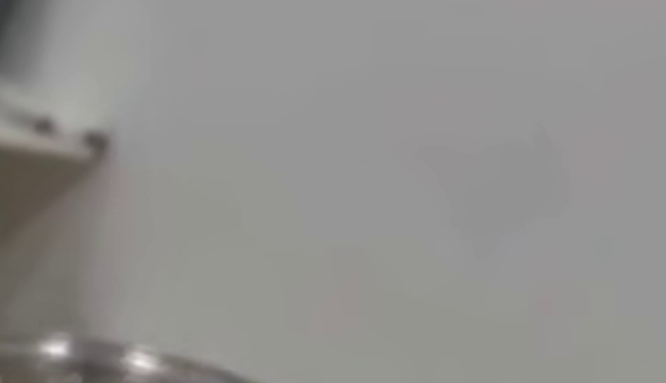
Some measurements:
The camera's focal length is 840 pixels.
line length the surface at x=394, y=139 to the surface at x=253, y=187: 17.9 centimetres
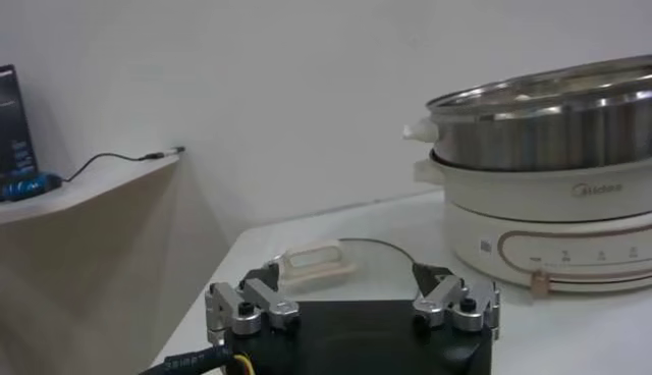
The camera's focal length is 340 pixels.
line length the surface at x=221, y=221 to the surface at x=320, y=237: 28.4 centimetres
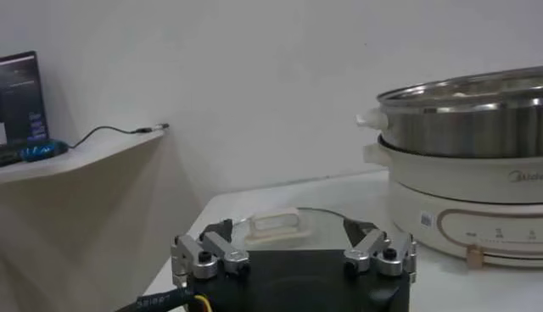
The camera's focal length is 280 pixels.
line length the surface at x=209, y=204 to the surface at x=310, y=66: 43.7 centimetres
